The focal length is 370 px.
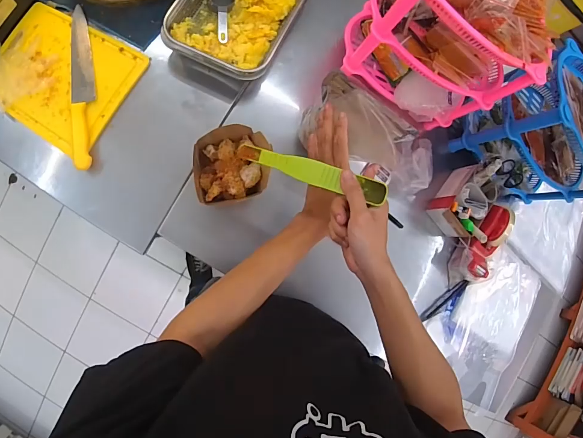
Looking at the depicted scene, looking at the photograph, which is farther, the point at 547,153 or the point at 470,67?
the point at 547,153

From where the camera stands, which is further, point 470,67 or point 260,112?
point 260,112

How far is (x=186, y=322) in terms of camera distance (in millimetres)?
416

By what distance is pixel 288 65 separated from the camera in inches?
28.02

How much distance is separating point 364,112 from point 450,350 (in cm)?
57.7

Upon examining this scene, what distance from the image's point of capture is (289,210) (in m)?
0.733

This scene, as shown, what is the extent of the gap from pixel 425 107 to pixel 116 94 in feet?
1.962

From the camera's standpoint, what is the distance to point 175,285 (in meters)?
1.456

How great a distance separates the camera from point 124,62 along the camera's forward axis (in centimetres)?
62.4

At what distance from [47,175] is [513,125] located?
89.6cm

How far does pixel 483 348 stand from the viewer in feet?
2.534

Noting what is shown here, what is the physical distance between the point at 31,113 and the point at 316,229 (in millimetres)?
595

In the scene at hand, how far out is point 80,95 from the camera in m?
0.590

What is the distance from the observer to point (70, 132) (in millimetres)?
585

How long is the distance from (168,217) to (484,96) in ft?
2.033

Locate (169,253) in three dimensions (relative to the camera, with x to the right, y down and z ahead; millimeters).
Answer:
(-501, 147, 1465)

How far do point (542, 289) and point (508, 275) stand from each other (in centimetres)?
17.1

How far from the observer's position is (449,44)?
550 millimetres

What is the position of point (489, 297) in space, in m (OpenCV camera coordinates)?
(0.480, 0.186, 0.778)

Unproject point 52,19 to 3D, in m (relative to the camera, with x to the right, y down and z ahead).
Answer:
(-0.501, -0.437, 0.585)

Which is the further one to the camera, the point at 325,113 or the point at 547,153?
the point at 547,153
